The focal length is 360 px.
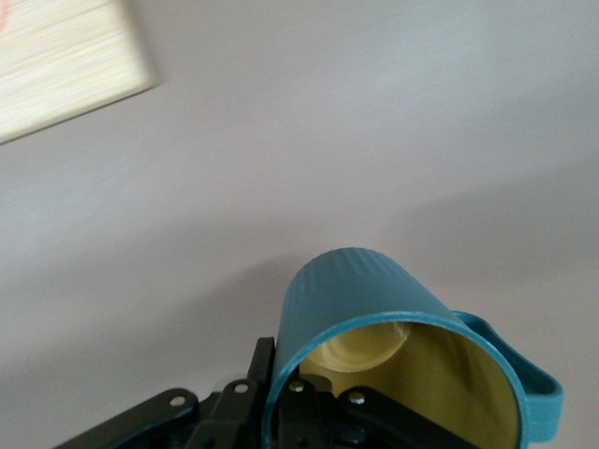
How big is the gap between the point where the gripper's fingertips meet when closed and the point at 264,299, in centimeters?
17.1

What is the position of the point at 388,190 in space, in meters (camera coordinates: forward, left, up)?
(0.314, -0.076, 0.031)

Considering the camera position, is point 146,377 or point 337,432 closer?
point 337,432

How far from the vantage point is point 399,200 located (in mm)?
316

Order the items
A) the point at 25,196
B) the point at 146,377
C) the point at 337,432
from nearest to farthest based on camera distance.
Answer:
the point at 337,432, the point at 25,196, the point at 146,377

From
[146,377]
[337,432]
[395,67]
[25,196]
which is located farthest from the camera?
[146,377]

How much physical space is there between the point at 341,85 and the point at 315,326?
0.237 m

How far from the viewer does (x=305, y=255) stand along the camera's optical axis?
0.326m

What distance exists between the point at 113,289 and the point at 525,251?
1.236 feet

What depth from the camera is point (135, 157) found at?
0.312 metres

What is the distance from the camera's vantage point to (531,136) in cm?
30.4

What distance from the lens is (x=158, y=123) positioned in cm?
30.6

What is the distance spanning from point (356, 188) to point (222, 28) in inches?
6.75

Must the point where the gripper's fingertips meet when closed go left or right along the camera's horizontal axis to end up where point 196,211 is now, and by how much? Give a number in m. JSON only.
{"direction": "left", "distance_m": 0.082}

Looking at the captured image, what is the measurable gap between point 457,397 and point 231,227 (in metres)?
0.226

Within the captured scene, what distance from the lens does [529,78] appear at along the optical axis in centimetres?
29.6

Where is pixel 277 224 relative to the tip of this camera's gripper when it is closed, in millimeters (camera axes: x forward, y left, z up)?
(157, 11, 61)

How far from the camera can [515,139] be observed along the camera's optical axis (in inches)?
12.00

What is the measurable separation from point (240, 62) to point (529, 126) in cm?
24.8

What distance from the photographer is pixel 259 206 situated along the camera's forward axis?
1.044 feet

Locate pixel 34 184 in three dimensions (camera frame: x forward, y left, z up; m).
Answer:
(0.317, 0.237, 0.037)

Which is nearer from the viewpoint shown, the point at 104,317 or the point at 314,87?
the point at 314,87

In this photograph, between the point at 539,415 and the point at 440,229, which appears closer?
the point at 539,415

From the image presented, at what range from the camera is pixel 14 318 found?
1.117 feet

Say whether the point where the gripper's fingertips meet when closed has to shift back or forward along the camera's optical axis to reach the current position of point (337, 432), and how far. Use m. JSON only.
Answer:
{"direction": "back", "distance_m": 0.057}

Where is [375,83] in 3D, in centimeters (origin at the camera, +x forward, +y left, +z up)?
(29.9, -6.1, 11.8)

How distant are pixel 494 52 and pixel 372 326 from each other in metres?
0.250
